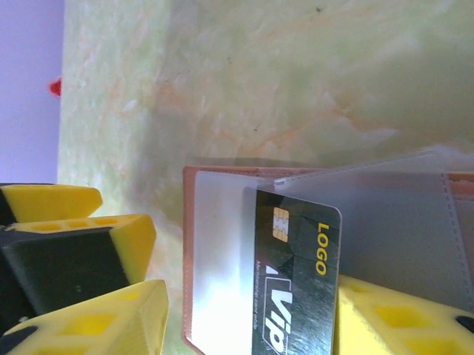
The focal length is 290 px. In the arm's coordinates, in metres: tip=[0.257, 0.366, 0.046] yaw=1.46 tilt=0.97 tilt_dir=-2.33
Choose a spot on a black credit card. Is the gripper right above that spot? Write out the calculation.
Black credit card: pixel (297, 231)
Spot straight below the gripper: (270, 283)
Offset right in the picture ≈ 0.014 m
Offset up in the picture ≈ 0.019 m
Picture right, in the arm's axes = (cos(yaw), sin(yaw)) = (cos(1.46), sin(1.46)) = (0.111, 0.994)
Picture up, in the arm's axes = (-sin(yaw), cos(yaw)) = (-0.994, 0.111)
Move = offset right × picture right + offset up × picture up = 0.014 × (0.111, 0.994) + 0.019 × (-0.994, 0.111) = (-0.017, 0.016) m
New position = tip + move = (0.257, 0.366) + (-0.017, 0.016) = (0.240, 0.382) m
Distance to move = √((-0.017)² + 0.016²) = 0.023 m
Lined up (within 0.02 m)? 0.023 ≥ 0.02, so no
